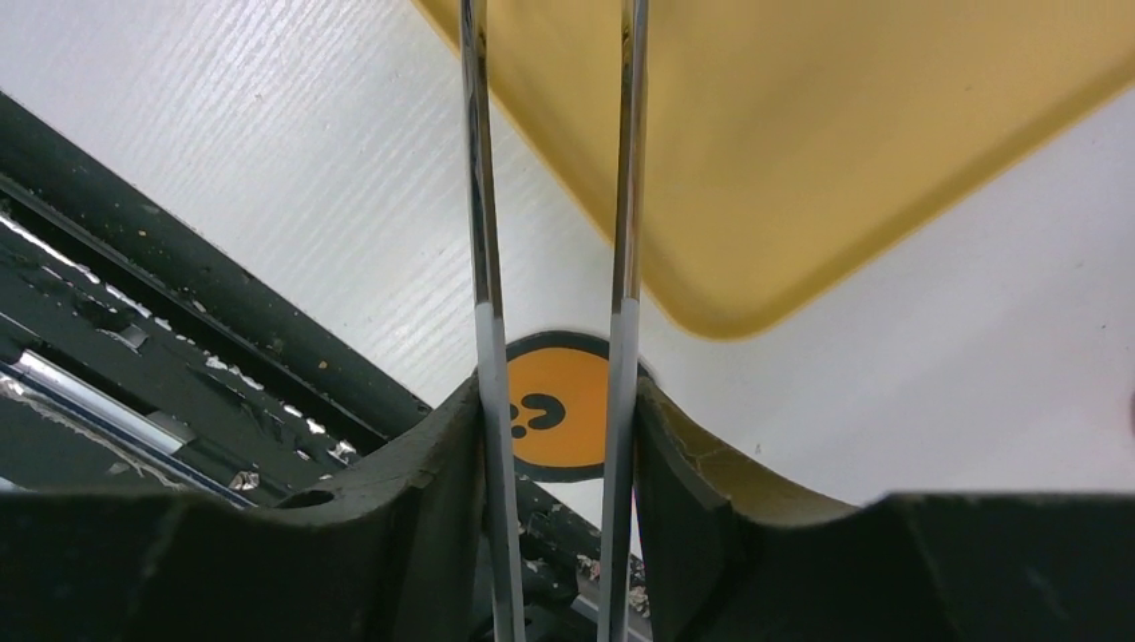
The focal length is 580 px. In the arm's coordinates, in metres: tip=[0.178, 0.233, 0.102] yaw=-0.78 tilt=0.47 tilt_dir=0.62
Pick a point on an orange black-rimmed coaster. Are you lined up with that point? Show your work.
Orange black-rimmed coaster: pixel (557, 360)
Spot straight below the gripper: (540, 266)
Offset right in the picture ≈ 0.008 m
Offset up in the picture ≈ -0.045 m
Picture right, in the arm's axes = (cos(yaw), sin(yaw)) = (cos(-0.78), sin(-0.78)) = (0.711, -0.703)
Picture up, in the arm's axes = (-sin(yaw), cos(yaw)) = (0.703, 0.711)
Move = offset right * picture right + offset up * picture up = 0.008 * (0.711, -0.703) + (-0.045) * (0.703, 0.711) = (-0.026, -0.038) m
New position = tip + move = (0.178, 0.233) + (-0.026, -0.038) = (0.152, 0.195) m
Length of the move = sqrt((-0.026)^2 + (-0.038)^2) = 0.046 m
Lined up (within 0.02 m)? 0.046 >= 0.02, so no
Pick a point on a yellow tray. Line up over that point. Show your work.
Yellow tray: pixel (841, 110)
Spot straight below the gripper: (540, 266)
Offset right in the picture ≈ 0.114 m
Offset up in the picture ≈ 0.061 m
Picture right, in the arm's axes = (cos(yaw), sin(yaw)) = (cos(-0.78), sin(-0.78)) = (0.711, -0.703)
Picture up, in the arm's axes = (-sin(yaw), cos(yaw)) = (0.703, 0.711)
Move = offset right * picture right + offset up * picture up = 0.114 * (0.711, -0.703) + 0.061 * (0.703, 0.711) = (0.124, -0.037) m
New position = tip + move = (0.178, 0.233) + (0.124, -0.037) = (0.302, 0.196) m
Length of the move = sqrt(0.124^2 + (-0.037)^2) = 0.129 m
Lined up before moving (within 0.02 m)? 0.129 >= 0.02, so no
